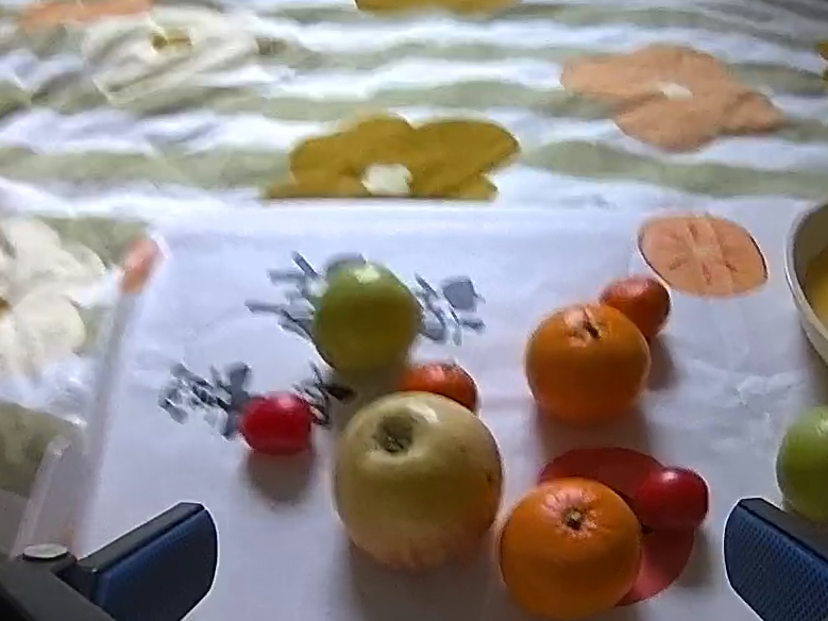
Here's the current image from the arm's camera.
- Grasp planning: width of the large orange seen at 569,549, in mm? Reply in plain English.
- Roughly 57 mm.
